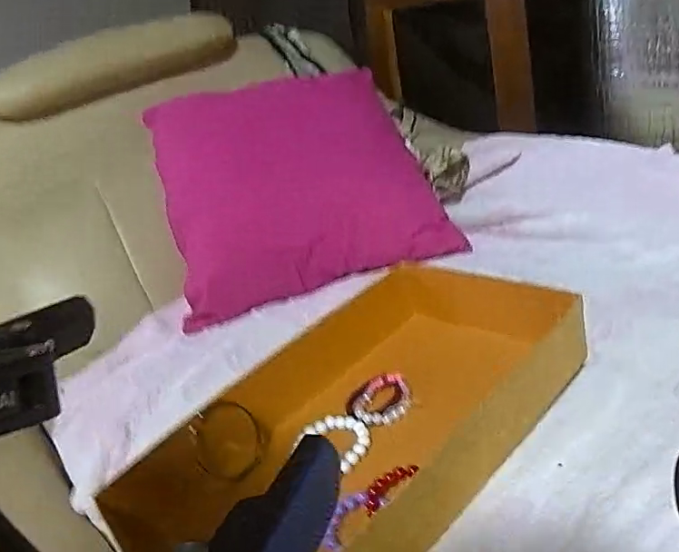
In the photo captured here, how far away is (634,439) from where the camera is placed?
1.106ft

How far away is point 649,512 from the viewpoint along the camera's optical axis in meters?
0.274

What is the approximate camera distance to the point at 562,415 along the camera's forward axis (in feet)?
1.268

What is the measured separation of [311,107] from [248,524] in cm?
77.6

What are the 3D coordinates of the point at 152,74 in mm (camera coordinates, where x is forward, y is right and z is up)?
(945, -362, 358)

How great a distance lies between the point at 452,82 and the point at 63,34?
3.618m

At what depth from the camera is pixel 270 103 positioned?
0.799 metres

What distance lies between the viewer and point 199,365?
61.9 centimetres

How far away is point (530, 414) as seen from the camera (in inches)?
14.65

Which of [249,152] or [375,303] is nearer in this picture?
[375,303]

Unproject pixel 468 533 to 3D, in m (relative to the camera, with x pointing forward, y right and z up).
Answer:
(0.312, 0.073, -0.159)

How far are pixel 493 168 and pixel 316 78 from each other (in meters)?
0.318

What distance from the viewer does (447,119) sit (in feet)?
3.987

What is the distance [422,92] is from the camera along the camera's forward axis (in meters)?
1.241

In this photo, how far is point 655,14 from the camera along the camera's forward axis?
935mm

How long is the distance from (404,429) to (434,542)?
0.109 meters

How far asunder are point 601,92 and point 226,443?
1.099 meters

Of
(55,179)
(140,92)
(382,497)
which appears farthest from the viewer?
(140,92)

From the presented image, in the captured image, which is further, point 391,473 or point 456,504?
point 391,473

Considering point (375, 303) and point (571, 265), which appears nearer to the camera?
point (375, 303)

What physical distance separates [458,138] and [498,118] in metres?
0.139

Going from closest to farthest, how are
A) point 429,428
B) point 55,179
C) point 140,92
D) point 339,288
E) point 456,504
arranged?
point 456,504, point 429,428, point 339,288, point 55,179, point 140,92

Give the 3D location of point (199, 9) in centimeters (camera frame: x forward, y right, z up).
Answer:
(413.9, -127.3, 212.6)
